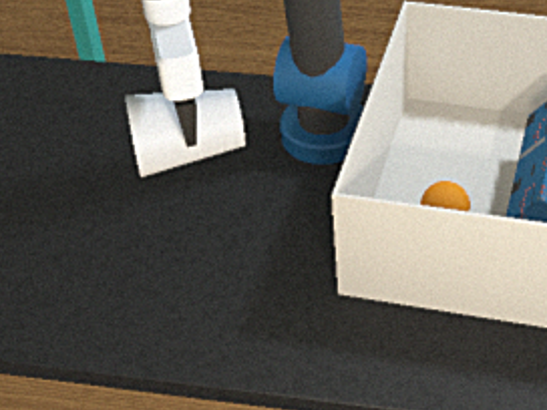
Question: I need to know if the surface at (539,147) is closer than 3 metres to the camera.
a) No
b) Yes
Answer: b)

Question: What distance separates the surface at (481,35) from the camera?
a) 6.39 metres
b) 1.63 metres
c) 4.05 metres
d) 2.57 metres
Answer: b)

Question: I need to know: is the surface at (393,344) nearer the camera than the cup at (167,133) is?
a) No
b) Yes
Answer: a)

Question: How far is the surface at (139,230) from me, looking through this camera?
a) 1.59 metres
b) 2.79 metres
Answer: a)

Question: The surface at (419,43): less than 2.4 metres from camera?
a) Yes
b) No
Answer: a)

